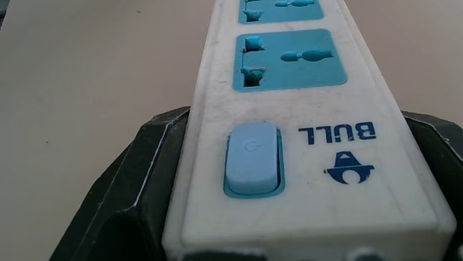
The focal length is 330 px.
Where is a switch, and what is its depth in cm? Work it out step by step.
Pixel: (253, 146)
Endpoints: (227, 158), (277, 158)
Size in pixels = 277 - 227 = 50 px
Real size: about 1.1 cm
Depth = focal length * real size / size in pixels = 330 * 1.1 / 50 = 7.3 cm
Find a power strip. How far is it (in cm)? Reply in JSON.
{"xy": [303, 167], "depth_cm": 7.2}
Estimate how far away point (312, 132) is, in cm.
7.9
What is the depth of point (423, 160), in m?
0.07
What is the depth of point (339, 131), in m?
0.08
